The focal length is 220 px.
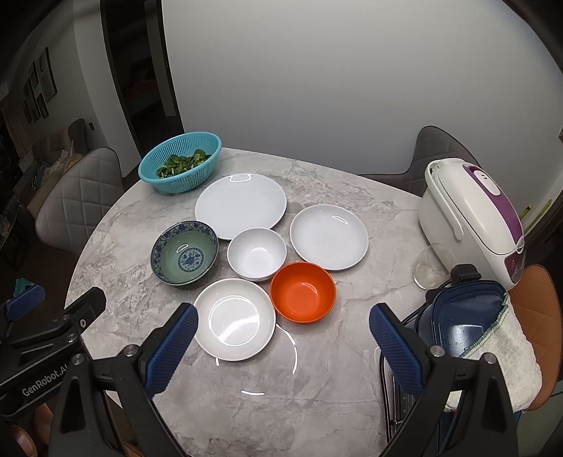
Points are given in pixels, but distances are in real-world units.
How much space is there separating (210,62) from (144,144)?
199.9cm

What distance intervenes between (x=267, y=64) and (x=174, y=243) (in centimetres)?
85.2

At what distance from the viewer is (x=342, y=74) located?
0.713m

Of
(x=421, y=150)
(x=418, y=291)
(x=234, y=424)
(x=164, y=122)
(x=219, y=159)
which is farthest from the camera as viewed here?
(x=164, y=122)

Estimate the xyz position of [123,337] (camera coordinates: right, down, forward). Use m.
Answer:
(-0.329, 0.219, 0.321)

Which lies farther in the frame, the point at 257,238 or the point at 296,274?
the point at 257,238

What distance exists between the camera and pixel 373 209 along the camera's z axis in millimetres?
533

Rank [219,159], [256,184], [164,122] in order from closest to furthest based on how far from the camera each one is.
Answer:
1. [256,184]
2. [219,159]
3. [164,122]

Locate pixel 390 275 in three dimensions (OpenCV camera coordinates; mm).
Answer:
(232, 97, 415)

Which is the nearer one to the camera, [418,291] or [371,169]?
[418,291]

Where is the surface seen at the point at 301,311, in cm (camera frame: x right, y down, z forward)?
(3.6, 14.6, 36.6)

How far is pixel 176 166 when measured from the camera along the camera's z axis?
2.053ft

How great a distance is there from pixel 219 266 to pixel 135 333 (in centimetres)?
23.7

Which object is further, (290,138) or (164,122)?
(164,122)

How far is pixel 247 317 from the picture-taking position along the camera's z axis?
36.6cm

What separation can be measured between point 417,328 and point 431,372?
0.263 m

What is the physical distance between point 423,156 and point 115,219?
119.5 cm

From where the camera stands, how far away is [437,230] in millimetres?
393

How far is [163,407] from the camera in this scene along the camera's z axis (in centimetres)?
24.6

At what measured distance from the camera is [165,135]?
231.4cm

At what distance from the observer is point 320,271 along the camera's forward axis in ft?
1.234

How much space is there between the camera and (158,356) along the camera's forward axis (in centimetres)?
6.5

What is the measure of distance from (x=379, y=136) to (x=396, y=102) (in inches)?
7.58
